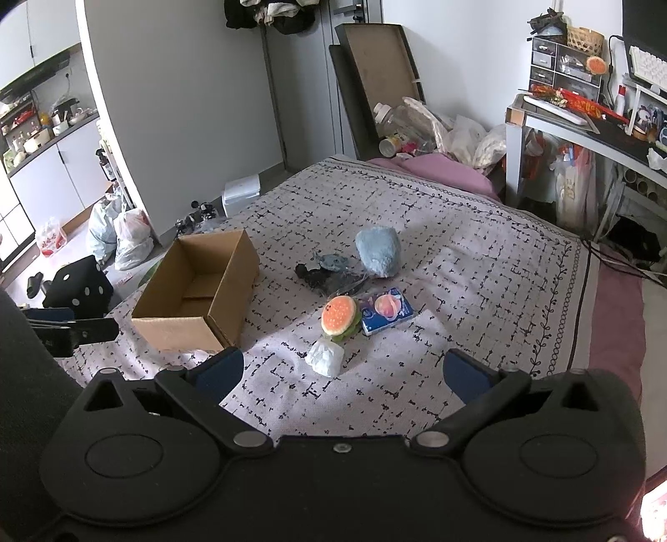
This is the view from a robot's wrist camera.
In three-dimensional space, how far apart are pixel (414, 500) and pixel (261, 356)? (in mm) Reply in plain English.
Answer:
Going straight from pixel (414, 500) to pixel (261, 356) covers 427mm.
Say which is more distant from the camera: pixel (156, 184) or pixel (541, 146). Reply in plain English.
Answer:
Comparing pixel (156, 184) with pixel (541, 146), the object at greater depth is pixel (156, 184).
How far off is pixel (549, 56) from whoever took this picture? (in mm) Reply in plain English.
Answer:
Measured from the camera, pixel (549, 56) is 560mm away.
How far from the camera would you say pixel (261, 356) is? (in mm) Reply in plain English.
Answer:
The photo places pixel (261, 356) at a depth of 438mm.
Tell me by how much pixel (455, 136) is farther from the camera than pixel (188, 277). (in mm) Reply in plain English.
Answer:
Pixel (455, 136) sits deeper in the scene than pixel (188, 277), by 260mm.
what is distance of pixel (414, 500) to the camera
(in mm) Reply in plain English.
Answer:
In camera coordinates, pixel (414, 500) has a depth of 40mm.
